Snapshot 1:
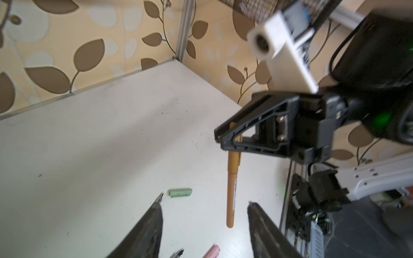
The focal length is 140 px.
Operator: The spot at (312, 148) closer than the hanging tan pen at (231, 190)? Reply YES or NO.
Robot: YES
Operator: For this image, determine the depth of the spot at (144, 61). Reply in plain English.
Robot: About 637 millimeters from the camera.
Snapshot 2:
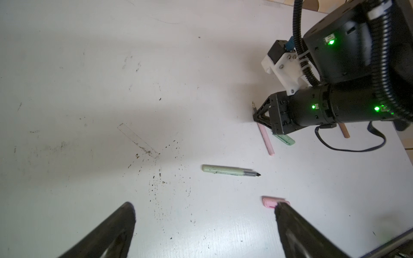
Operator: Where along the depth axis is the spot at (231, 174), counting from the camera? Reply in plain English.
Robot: I'd estimate 279 millimeters.
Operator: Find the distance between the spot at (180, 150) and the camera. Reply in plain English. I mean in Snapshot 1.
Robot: It's roughly 446 millimeters from the lens.
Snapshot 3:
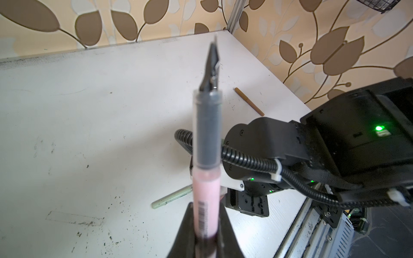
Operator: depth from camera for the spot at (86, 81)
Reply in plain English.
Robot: Looks like 385 millimeters.
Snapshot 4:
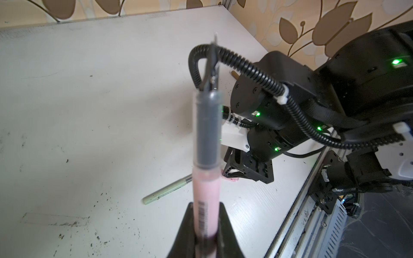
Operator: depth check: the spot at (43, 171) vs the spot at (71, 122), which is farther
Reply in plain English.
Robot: The spot at (71, 122) is the farther one.
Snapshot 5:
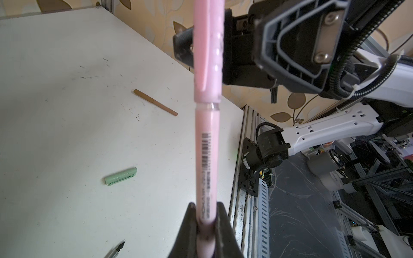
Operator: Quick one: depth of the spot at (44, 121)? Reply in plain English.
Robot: Around 282 millimeters.
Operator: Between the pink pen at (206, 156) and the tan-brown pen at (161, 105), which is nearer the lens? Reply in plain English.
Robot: the pink pen
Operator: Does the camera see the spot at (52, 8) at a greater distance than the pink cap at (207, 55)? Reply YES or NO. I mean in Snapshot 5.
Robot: YES
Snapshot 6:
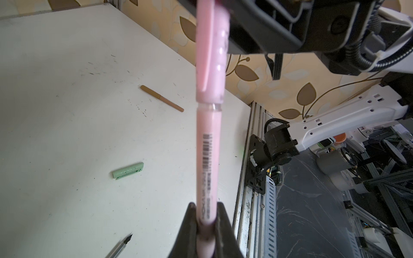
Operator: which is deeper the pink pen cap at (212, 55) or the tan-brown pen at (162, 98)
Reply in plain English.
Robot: I think the tan-brown pen.
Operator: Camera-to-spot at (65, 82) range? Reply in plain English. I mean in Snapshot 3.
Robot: It's 367 millimeters away.
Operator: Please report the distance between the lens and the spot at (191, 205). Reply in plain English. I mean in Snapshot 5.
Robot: 87 millimeters, roughly.
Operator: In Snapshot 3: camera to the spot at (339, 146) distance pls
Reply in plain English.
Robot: I'd estimate 145 millimeters.
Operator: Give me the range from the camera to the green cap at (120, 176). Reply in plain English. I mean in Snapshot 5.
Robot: 288 millimeters.
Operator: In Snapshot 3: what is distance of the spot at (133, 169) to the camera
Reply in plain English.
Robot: Estimated at 313 millimeters.
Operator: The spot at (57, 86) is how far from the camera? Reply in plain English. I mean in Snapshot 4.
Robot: It's about 306 millimeters away.
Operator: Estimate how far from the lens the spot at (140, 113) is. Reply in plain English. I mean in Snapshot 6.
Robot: That's 381 millimeters.
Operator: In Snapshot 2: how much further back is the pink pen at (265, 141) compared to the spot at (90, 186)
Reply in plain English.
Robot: Roughly 107 millimeters farther from the camera.
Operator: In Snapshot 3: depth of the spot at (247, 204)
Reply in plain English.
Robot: About 231 millimeters from the camera.
